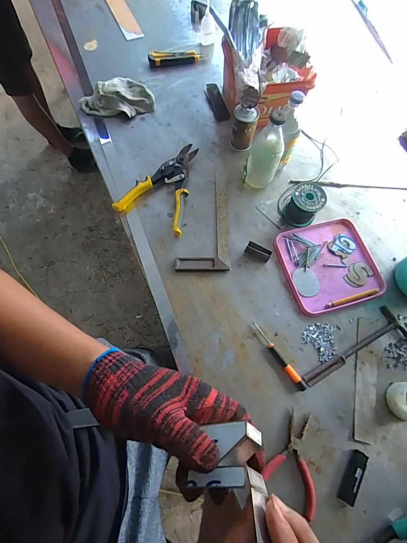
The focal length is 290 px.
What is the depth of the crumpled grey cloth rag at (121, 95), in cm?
72.7
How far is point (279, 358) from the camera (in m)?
0.520
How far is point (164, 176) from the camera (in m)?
0.632
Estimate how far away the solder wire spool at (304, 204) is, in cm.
61.8
